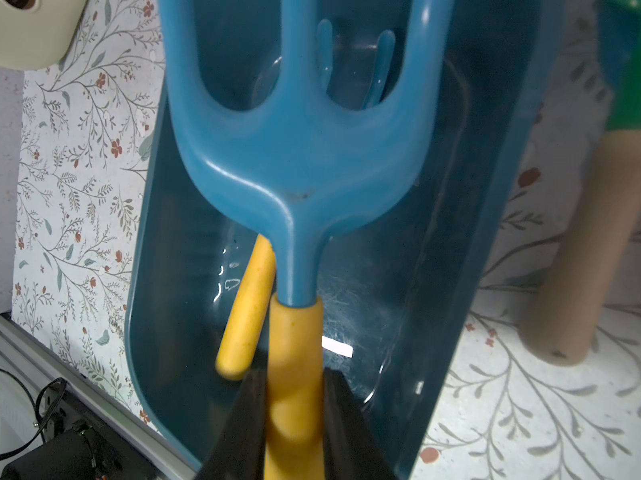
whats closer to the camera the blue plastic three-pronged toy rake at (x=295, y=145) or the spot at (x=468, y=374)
the blue plastic three-pronged toy rake at (x=295, y=145)

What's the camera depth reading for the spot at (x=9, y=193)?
15.1 in

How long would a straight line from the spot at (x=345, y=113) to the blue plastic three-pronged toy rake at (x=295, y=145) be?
0.6 in

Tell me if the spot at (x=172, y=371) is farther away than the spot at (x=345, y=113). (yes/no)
yes

